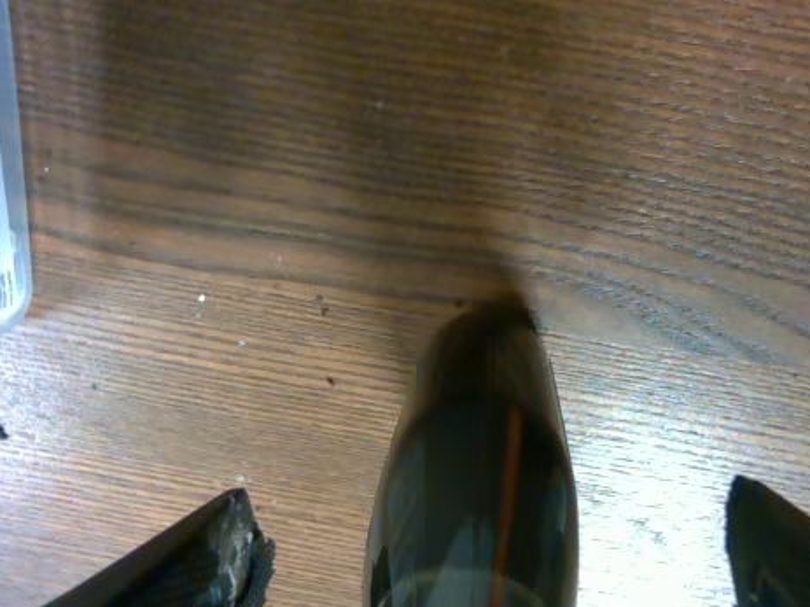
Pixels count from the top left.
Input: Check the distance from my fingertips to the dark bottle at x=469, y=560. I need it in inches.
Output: 1.0
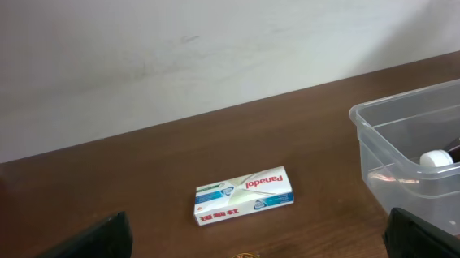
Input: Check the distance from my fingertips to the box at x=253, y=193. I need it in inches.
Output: 9.3
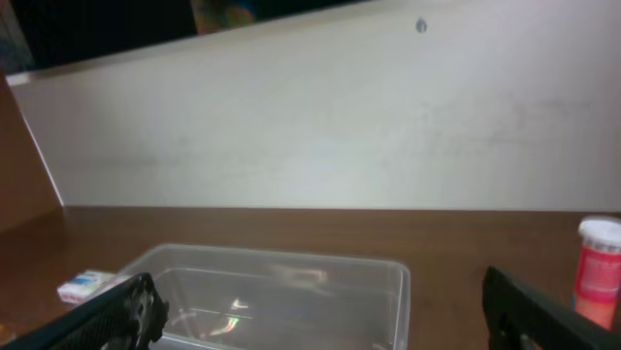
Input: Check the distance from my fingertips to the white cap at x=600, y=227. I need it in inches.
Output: 11.3
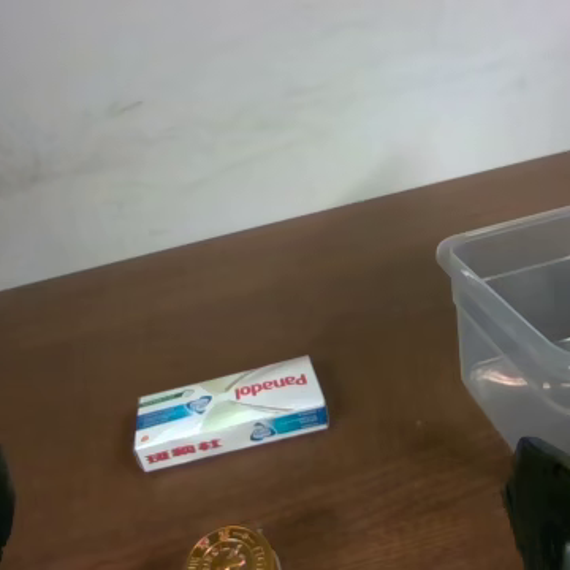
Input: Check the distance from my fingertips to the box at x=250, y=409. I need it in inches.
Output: 9.3
